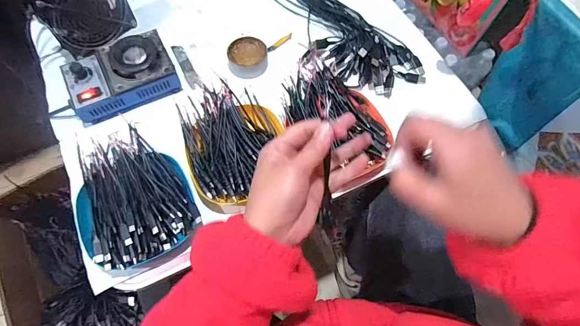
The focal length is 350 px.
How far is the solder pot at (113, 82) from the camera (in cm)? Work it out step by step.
Edge pixels: (69, 101), (172, 61)
Physical span ≈ 16.5 cm
Apparent span = √((172 − 69)² + (101 − 61)²) = 110 px
Distance from the camera = focal length × physical span ÷ apparent span = 350 × 16.5 ÷ 110 = 52.5 cm
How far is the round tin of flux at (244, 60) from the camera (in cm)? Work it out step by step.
Edge pixels: (247, 36), (247, 78)
Physical span ≈ 6.9 cm
Apparent span = 78 − 36 = 42 px
Distance from the camera = focal length × physical span ÷ apparent span = 350 × 6.9 ÷ 42 = 57.5 cm
